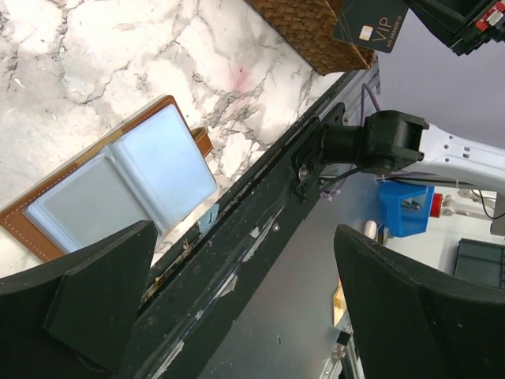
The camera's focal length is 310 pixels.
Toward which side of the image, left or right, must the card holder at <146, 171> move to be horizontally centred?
Right.
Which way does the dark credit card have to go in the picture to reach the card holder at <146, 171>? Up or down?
Down.
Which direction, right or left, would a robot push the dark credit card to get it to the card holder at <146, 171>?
Left.
